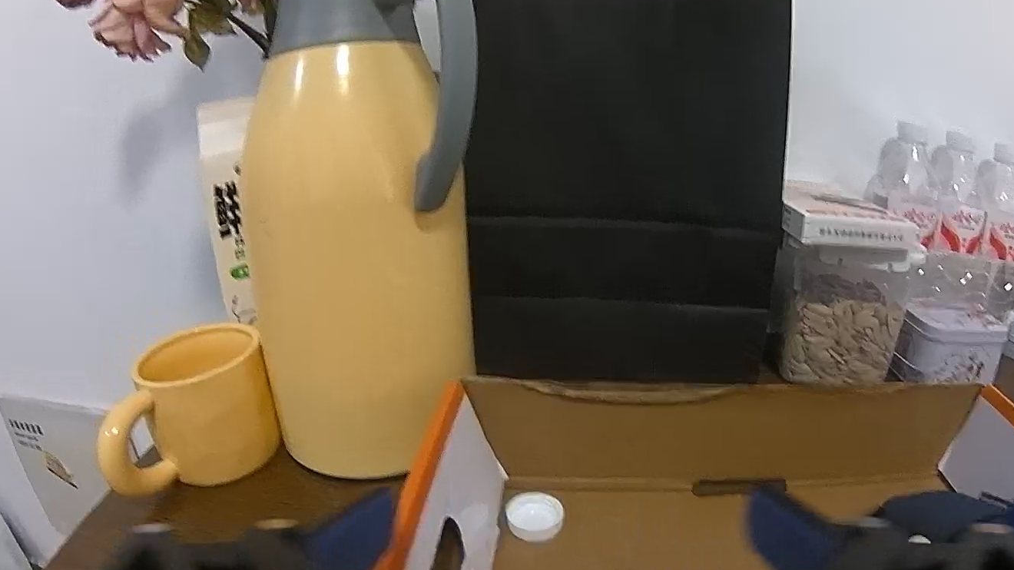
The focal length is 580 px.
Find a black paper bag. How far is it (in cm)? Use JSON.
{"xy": [625, 165], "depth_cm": 39.8}
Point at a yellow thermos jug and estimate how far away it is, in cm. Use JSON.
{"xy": [353, 236], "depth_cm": 27.4}
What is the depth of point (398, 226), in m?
0.281
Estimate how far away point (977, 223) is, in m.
0.451
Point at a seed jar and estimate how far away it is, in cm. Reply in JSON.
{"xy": [842, 319], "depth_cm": 41.5}
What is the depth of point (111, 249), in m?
0.545
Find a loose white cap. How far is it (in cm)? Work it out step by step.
Location: (534, 516)
Endpoints: (505, 518), (564, 518)
Apparent size = 564 - 505 = 59 px
True size ≈ 3.1 cm
Distance from the camera = focal length · true size / apparent size = 580 · 3.1 / 59 = 30.5 cm
